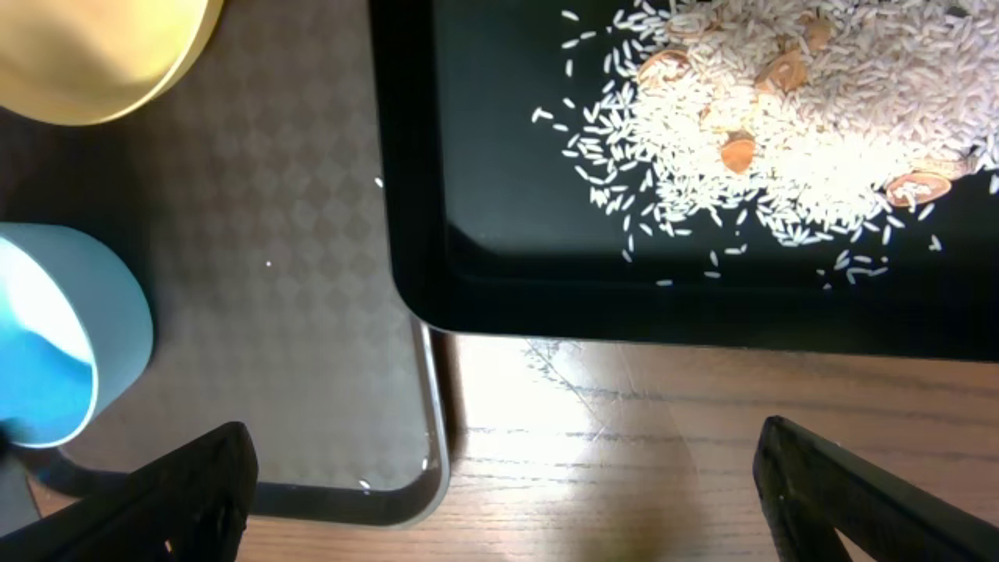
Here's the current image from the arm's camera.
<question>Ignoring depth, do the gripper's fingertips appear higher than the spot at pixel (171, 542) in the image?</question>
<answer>yes</answer>
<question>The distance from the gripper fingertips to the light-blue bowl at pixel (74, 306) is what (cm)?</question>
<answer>23.5cm</answer>
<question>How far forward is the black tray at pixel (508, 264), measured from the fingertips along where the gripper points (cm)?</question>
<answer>13.9cm</answer>
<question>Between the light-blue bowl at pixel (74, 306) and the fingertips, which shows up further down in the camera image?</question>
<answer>the fingertips</answer>
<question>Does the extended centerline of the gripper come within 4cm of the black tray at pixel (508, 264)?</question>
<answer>yes</answer>
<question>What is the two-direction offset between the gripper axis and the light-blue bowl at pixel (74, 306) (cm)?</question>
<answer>left: 19.3cm; down: 3.6cm</answer>
